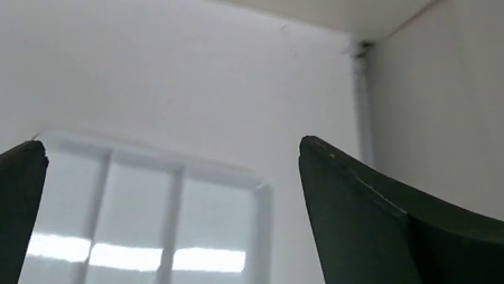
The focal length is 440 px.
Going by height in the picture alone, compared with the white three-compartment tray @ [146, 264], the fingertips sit higher.
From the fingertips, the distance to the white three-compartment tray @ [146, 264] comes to 13.4 inches.
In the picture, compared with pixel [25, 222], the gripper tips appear higher.
